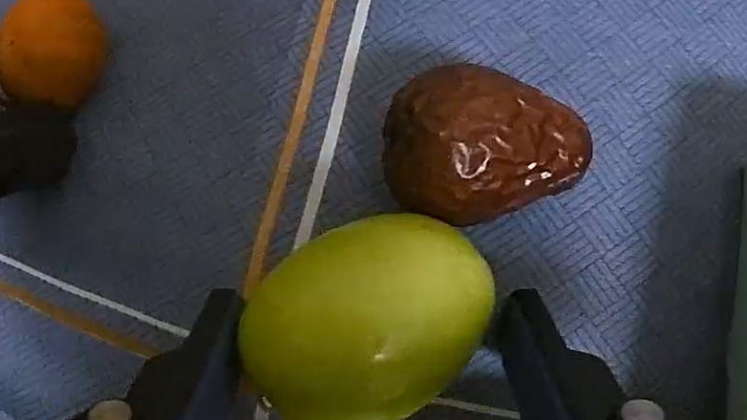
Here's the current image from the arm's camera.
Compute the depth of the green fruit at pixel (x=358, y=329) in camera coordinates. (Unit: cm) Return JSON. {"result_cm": 9.4}
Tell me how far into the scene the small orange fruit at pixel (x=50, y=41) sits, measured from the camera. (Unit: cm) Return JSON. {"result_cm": 13.6}
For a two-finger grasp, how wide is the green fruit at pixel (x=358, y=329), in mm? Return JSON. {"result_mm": 47}
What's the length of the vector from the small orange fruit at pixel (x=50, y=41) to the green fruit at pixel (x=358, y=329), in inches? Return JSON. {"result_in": 4.3}
